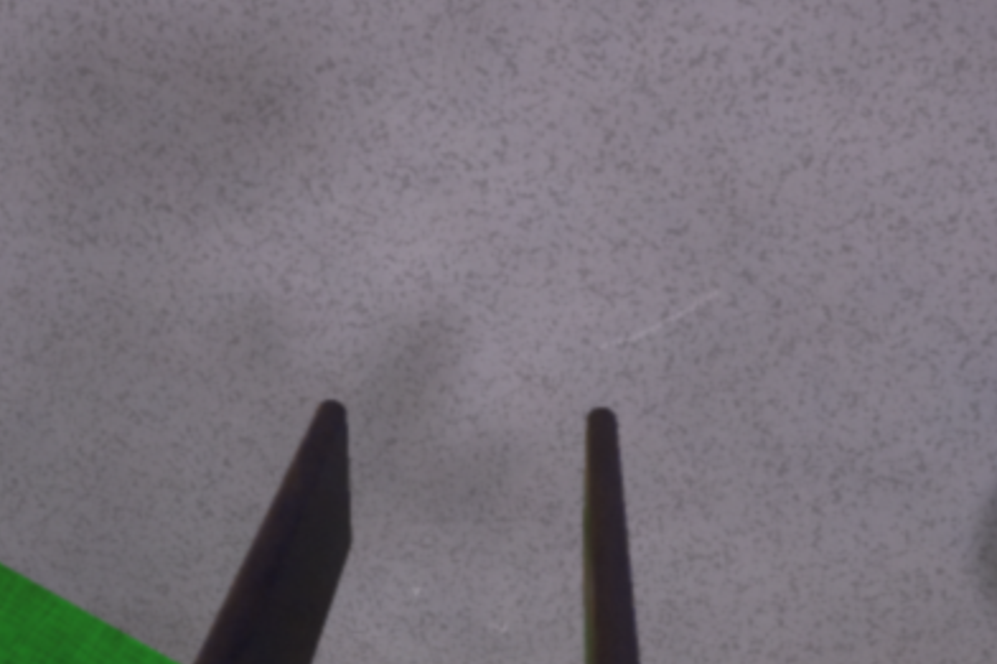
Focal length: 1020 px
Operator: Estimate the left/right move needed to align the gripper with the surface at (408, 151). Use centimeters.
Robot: left by 2cm
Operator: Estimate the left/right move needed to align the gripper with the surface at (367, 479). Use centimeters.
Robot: left by 3cm
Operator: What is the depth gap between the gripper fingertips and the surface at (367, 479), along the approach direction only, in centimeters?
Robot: roughly 9cm
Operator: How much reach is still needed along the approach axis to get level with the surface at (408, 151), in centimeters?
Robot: roughly 8cm
